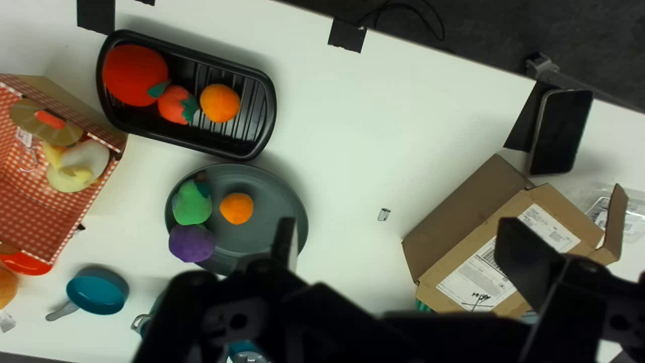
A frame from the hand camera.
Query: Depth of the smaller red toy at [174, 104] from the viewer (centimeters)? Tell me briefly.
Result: Along the camera's viewing axis, the smaller red toy at [174, 104] is 54cm out.
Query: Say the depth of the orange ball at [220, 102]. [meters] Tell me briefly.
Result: Seen from the camera, the orange ball at [220, 102] lies at a depth of 0.54m.
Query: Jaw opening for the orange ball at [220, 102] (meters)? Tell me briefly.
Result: The orange ball at [220, 102] has a width of 0.06m.
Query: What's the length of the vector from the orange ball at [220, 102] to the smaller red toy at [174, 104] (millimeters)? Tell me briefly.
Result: Straight-line distance, the orange ball at [220, 102] to the smaller red toy at [174, 104]: 66mm.
